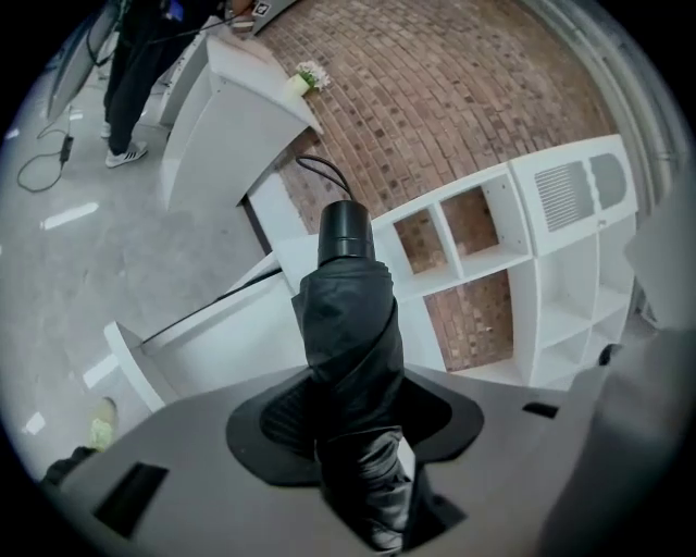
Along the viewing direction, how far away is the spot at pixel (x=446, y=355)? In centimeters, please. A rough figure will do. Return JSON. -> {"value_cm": 88}
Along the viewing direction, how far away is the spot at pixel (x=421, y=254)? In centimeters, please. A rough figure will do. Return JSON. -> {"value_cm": 75}
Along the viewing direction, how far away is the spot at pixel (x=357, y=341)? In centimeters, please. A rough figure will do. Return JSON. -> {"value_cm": 8}
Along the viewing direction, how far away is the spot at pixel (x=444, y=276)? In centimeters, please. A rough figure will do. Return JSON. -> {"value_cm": 54}
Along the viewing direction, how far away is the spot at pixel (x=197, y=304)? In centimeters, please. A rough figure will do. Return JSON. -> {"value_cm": 66}
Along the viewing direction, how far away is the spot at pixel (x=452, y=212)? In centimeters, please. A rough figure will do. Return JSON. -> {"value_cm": 63}
